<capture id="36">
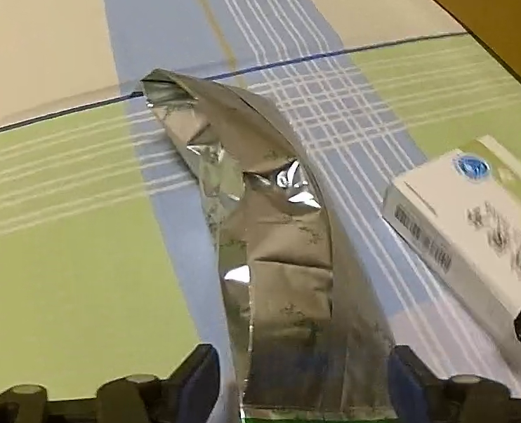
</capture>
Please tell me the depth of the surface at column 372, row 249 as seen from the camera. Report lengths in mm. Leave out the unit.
239
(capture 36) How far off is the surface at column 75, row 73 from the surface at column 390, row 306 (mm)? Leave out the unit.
229
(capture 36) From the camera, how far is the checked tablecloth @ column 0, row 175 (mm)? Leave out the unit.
257
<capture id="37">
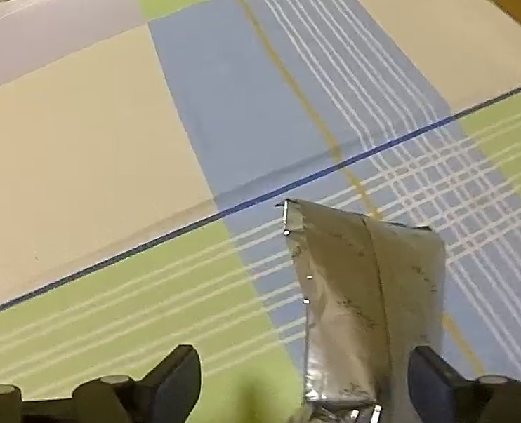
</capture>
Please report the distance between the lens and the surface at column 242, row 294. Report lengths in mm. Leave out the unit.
243
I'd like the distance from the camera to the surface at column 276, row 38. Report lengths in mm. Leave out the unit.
335
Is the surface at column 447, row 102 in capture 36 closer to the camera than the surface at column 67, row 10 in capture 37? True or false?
True
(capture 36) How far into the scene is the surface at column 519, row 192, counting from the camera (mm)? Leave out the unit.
230
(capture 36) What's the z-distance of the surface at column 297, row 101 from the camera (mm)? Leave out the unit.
298
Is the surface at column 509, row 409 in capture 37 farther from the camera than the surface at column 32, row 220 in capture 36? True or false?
False
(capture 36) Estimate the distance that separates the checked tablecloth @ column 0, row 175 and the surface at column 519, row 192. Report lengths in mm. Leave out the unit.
265
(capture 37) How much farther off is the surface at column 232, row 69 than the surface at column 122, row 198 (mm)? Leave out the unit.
44
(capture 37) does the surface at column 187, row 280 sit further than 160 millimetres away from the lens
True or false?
True
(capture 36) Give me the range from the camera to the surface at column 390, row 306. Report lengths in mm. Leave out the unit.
221
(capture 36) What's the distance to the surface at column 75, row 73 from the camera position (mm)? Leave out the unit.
304
